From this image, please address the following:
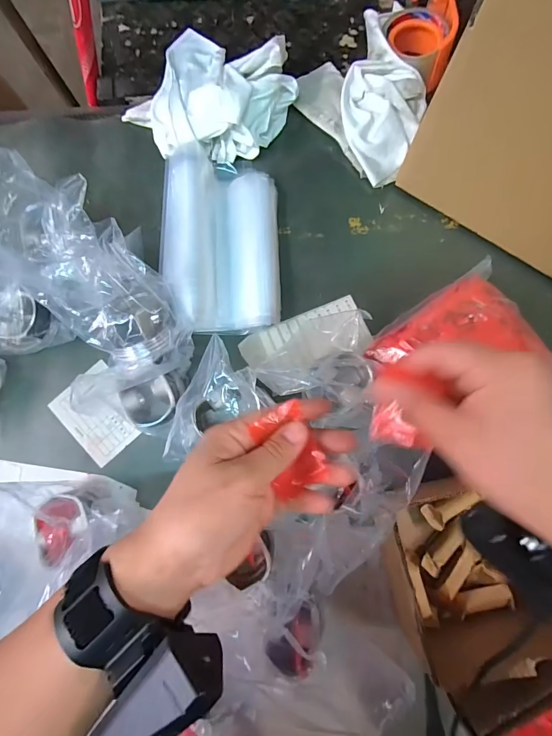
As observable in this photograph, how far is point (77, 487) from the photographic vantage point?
411 millimetres

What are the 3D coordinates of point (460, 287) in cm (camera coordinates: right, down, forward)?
(21.5, -9.3, 42.6)

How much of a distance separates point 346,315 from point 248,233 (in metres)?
0.160

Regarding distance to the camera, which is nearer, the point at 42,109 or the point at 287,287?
the point at 287,287

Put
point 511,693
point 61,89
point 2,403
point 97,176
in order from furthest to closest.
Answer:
point 61,89 > point 97,176 > point 2,403 > point 511,693

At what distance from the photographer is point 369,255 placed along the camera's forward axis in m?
0.472

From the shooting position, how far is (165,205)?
46.7 centimetres

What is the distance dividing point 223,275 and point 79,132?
28.6cm

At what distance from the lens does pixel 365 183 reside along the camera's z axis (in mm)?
487

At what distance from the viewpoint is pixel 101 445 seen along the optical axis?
0.442 meters

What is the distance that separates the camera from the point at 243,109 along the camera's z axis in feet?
1.464

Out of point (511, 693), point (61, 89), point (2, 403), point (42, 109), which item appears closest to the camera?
point (511, 693)

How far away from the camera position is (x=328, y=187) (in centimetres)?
49.3

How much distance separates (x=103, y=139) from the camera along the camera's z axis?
50.1cm

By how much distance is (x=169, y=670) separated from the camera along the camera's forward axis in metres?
0.172

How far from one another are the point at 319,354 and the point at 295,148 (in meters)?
0.315

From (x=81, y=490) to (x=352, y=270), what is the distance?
0.416m

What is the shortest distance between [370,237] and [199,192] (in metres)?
0.226

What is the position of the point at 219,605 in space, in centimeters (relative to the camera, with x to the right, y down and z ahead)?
(-6.2, 26.0, 40.1)

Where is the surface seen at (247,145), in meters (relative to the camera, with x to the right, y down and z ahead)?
(-0.038, -0.288, 0.474)

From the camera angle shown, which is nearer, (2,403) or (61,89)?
(2,403)

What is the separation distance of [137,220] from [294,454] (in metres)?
0.418

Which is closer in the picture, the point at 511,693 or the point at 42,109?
the point at 511,693
